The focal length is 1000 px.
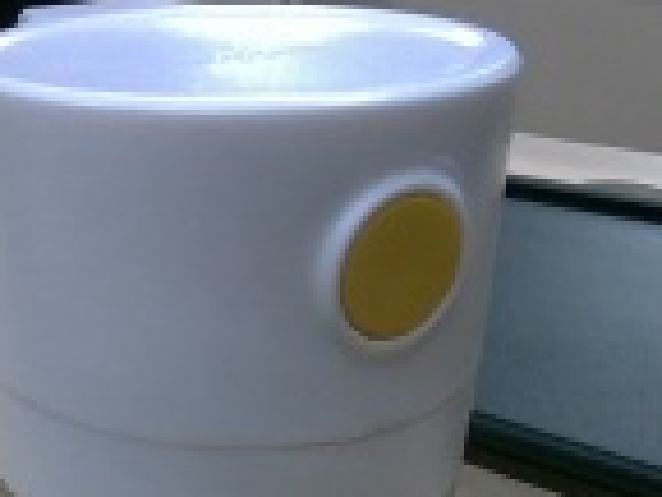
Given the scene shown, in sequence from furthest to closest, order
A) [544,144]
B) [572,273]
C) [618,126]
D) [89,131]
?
1. [618,126]
2. [544,144]
3. [572,273]
4. [89,131]

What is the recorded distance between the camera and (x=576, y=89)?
1701 millimetres

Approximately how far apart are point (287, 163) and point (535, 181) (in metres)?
0.39

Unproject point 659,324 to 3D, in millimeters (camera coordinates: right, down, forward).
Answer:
(105, 26, 364)

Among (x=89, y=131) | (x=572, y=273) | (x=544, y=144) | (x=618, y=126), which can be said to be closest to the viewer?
(x=89, y=131)

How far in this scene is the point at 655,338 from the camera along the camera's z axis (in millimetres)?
354

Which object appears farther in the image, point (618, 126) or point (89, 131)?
point (618, 126)

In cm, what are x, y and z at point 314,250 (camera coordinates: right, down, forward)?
(-0.2, 0.0, 10.0)

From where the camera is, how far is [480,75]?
10.6 cm

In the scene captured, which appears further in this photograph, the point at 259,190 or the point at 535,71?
the point at 535,71

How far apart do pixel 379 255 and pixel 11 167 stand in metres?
0.04

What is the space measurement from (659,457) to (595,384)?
37mm

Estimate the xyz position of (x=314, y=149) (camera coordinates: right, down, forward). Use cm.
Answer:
(-0.2, -0.9, 9.6)

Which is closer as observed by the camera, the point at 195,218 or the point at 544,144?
the point at 195,218

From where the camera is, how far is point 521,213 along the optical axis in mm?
455

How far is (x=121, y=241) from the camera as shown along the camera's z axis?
0.10m

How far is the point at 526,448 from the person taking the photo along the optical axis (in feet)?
0.94

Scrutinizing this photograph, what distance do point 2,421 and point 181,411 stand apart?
0.03m

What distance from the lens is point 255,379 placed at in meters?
0.10

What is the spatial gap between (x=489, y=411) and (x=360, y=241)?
20.9 cm

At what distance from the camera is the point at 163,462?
10.8cm

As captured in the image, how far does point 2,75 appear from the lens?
9.9 cm
